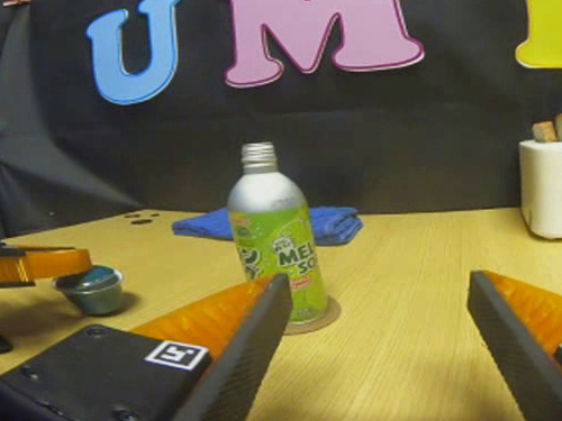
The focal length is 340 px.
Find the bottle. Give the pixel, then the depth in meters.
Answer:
(274, 239), 0.252 meters

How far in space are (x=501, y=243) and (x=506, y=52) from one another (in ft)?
1.11

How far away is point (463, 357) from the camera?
19.4 cm

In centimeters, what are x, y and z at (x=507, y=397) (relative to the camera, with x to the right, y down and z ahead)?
(12.0, 14.0, 13.8)

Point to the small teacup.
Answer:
(92, 291)

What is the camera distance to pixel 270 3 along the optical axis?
1.606 feet

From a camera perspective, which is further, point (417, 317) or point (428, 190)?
point (428, 190)

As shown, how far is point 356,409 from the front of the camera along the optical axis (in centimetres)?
17.2

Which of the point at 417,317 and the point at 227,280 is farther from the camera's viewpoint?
the point at 227,280

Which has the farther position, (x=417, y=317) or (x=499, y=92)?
(x=499, y=92)

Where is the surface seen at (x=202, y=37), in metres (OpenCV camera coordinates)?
(-0.173, -0.357, 0.556)

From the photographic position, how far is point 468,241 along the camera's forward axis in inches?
15.82

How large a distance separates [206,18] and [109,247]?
509 millimetres

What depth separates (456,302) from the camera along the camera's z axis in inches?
10.65

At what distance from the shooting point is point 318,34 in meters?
0.48

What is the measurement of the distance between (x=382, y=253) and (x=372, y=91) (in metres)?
0.29

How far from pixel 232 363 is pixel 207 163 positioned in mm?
617

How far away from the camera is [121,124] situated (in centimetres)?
71.2

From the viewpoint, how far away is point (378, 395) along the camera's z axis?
0.594 feet
